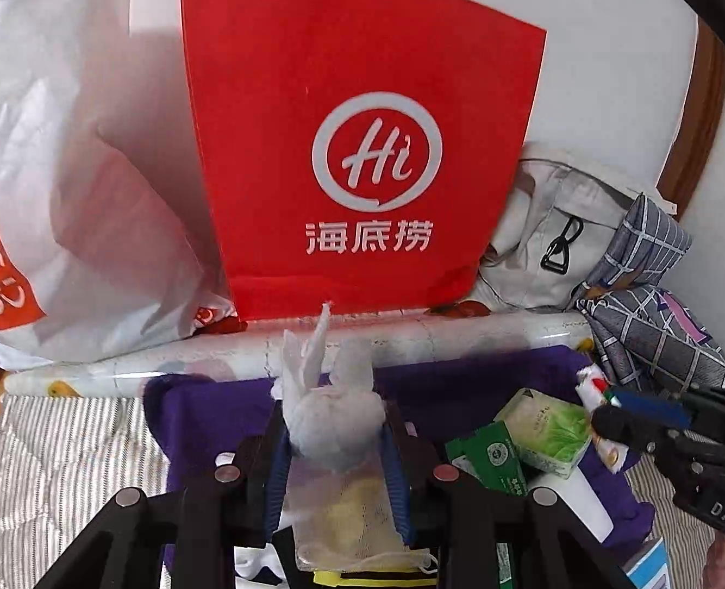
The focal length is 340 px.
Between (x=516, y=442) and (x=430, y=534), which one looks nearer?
(x=430, y=534)

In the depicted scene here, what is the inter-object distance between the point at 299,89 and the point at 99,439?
0.294 meters

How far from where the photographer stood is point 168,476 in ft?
0.523

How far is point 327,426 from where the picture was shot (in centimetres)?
9.4

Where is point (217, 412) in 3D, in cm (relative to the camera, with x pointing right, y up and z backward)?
(-9.7, -7.9, -19.9)

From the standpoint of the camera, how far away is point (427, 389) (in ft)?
0.784

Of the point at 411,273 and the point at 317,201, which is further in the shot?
the point at 411,273

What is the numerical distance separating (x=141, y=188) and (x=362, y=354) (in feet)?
0.643

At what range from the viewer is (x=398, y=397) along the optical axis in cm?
23.3

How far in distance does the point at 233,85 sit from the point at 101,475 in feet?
0.944

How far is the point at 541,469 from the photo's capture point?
0.188m

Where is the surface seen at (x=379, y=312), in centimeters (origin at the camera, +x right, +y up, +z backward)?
(1.6, -1.6, -30.7)

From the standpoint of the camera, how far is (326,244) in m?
0.246

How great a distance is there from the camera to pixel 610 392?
0.487 ft

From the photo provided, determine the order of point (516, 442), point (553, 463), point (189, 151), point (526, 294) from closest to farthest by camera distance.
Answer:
point (553, 463) < point (516, 442) < point (189, 151) < point (526, 294)

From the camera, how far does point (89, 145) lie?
13.1 centimetres

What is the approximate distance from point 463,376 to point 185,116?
0.980 feet

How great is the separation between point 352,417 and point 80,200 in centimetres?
18.8

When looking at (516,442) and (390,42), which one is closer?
(390,42)

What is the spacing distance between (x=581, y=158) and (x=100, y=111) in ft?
1.254

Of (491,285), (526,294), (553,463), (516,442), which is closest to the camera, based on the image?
(553,463)

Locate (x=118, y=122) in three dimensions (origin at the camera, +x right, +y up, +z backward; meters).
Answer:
(-0.159, 0.122, -0.158)

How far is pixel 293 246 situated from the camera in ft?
0.796
